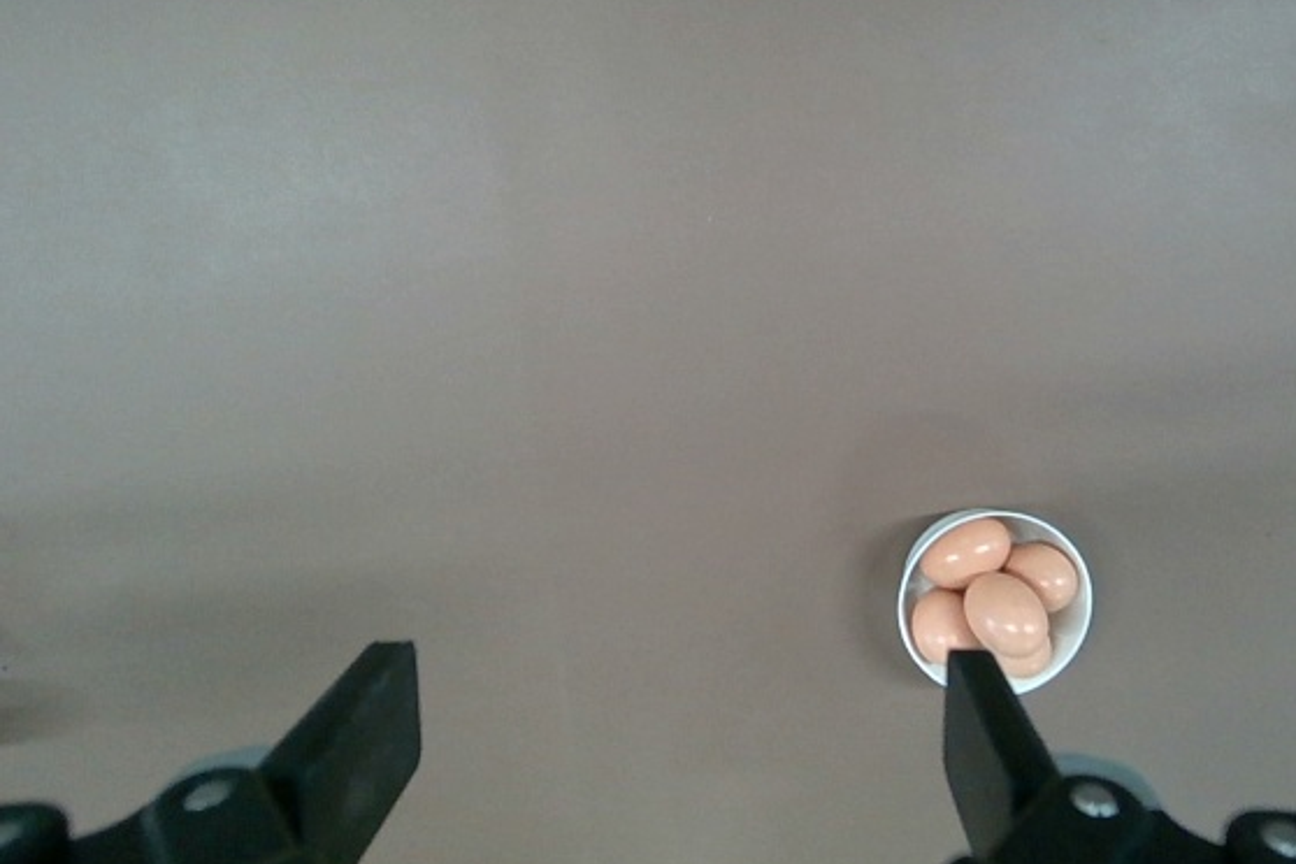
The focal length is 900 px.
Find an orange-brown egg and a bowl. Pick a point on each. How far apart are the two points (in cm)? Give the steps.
Orange-brown egg: pixel (967, 551), depth ~ 54.9 cm
Bowl: pixel (1064, 625), depth ~ 55.4 cm
Offset across the image ~ 7.8 cm
Depth offset = 55.4 - 54.9 = 0.5 cm
Distance = sqrt(offset across the image**2 + depth offset**2) = sqrt(7.8**2 + 0.5**2) = 7.8 cm
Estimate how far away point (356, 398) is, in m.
0.569
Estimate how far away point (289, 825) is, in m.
0.109
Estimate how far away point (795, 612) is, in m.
0.587
